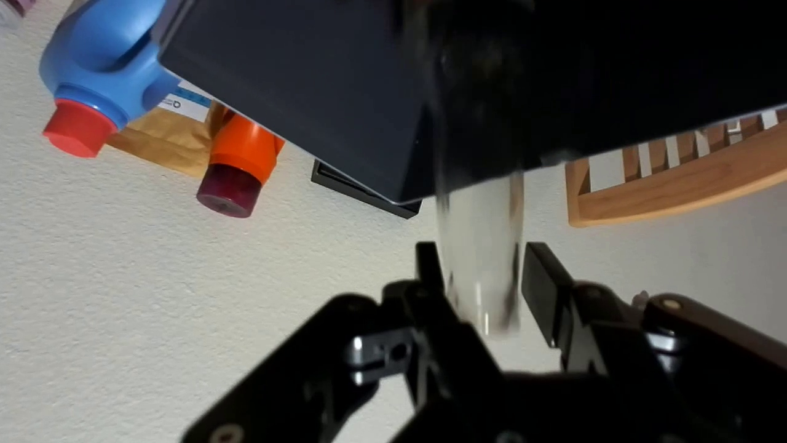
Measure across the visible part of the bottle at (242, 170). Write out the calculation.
Physical span: about 7.2 cm
Edge pixels: (211, 155), (265, 181)
Span in pixels = sqrt((265 - 211)^2 + (181 - 155)^2) = 60 px
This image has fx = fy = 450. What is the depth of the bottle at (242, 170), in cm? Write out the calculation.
Depth = focal length * physical span / span in pixels = 450 * 7.2 / 60 = 54.0 cm
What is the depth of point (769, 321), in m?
1.30
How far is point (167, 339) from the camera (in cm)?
64.0
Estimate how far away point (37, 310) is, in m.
0.58
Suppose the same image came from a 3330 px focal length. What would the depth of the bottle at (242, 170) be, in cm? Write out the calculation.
Depth = focal length * physical span / span in pixels = 3330 * 7.2 / 60 = 399.6 cm
